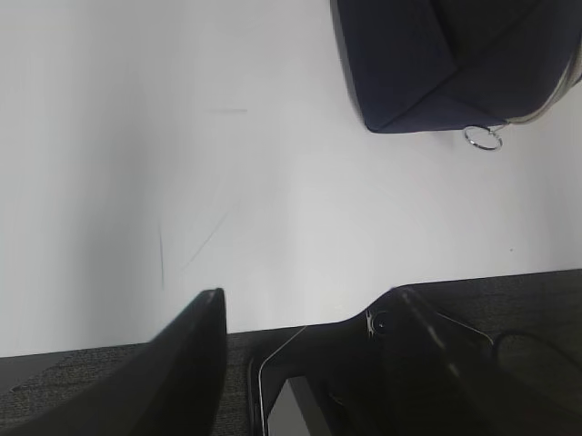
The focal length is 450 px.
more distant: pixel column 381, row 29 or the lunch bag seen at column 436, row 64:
pixel column 381, row 29
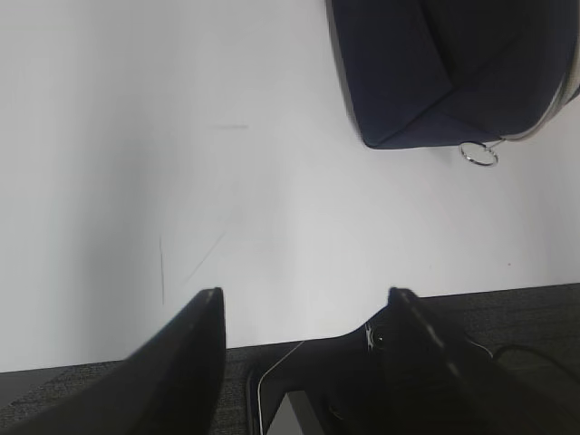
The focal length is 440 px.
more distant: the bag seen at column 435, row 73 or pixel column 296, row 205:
pixel column 296, row 205
